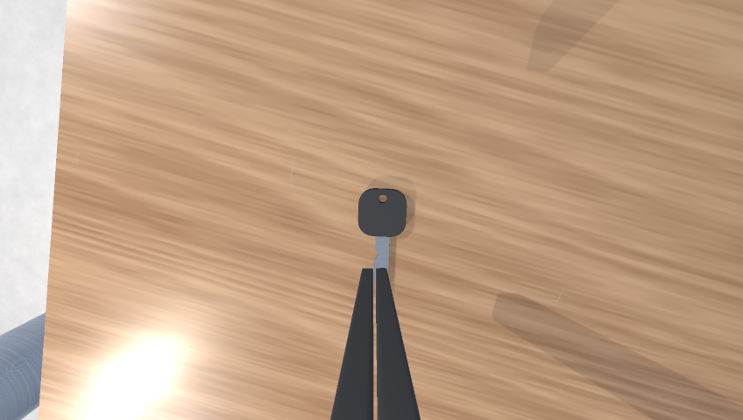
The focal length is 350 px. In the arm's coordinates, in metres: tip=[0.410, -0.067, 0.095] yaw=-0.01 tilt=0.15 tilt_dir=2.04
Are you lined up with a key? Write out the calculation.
Key: at (382, 220)
Going straight down, the gripper lands at: (380, 246)
Gap right in the picture ≈ 0.001 m
Gap up in the picture ≈ 0.013 m
Picture right, in the arm's axes = (cos(yaw), sin(yaw)) = (cos(-0.01), sin(-0.01)) = (1.000, -0.010)
Picture up, in the arm's axes = (-sin(yaw), cos(yaw)) = (0.010, 1.000)
Move = gap right * picture right + gap up * picture up = 0.001 * (1.000, -0.010) + 0.013 * (0.010, 1.000) = (0.001, 0.013) m
Goal = tip + move = (0.410, -0.067) + (0.001, 0.013) = (0.411, -0.054) m
Distance to move = sqrt(0.001^2 + 0.013^2) = 0.013 m
Lined up (within 0.02 m)? 0.013 < 0.02, so yes
